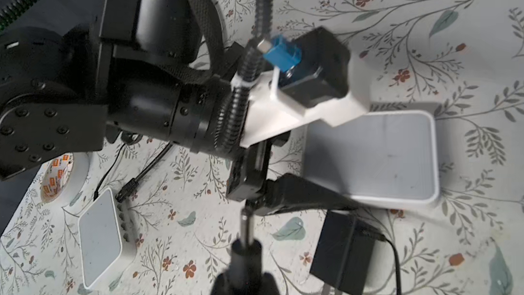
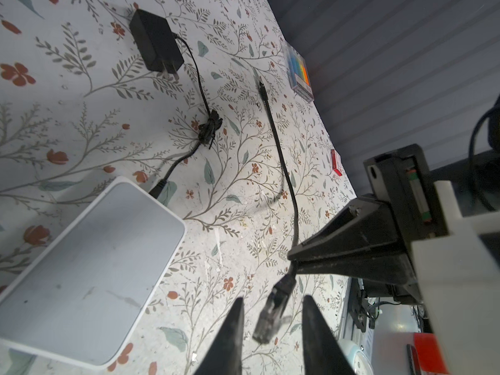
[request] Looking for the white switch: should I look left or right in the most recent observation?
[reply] left
